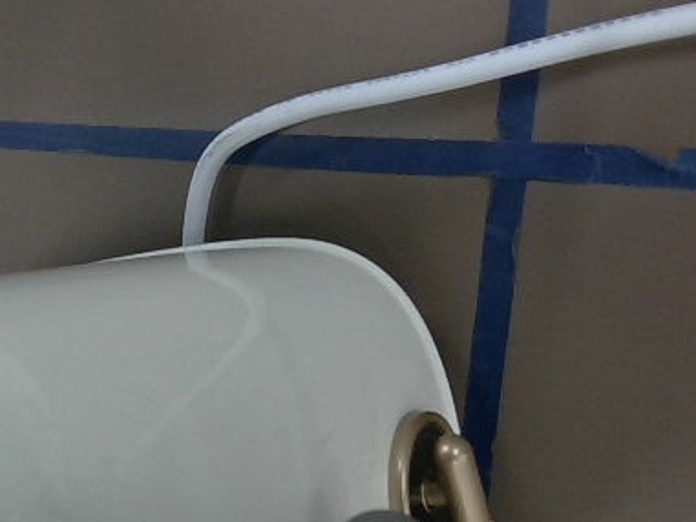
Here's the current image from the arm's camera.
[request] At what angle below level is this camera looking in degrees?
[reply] around 63 deg
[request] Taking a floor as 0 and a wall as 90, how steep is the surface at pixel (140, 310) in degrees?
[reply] around 85 deg
